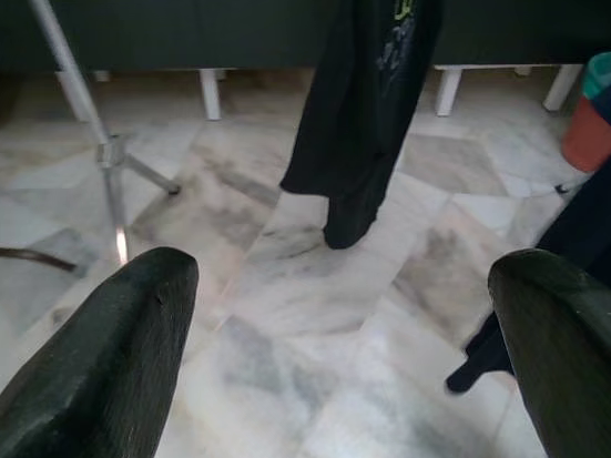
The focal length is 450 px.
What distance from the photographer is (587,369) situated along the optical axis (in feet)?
0.22

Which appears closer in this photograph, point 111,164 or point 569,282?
point 569,282

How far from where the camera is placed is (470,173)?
1210mm

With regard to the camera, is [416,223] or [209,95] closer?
[416,223]

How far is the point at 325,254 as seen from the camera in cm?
101.4

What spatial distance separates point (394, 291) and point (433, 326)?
109 mm

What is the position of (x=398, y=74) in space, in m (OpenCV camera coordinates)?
(0.151, -0.249, 0.723)

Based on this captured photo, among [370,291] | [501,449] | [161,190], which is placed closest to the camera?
[501,449]

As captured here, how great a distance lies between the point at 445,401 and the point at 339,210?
0.40 metres

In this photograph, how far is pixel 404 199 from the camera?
3.736ft

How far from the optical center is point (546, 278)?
8.0cm

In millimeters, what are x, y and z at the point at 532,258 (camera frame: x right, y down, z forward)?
(47, 6, 91)

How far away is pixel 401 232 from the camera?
3.489ft

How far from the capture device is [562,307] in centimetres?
7.1

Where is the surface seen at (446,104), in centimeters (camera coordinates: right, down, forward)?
(42.4, -37.4, 134.3)

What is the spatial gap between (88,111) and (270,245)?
45.7cm

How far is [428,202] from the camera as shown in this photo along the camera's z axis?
3.721ft

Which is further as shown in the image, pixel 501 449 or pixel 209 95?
pixel 209 95

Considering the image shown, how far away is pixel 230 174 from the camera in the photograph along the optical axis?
47.22 inches

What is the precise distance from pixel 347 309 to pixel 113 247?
537 millimetres

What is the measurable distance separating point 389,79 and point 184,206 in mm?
626

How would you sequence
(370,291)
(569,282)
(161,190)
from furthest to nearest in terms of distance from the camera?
(161,190)
(370,291)
(569,282)

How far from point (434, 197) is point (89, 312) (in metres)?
1.14
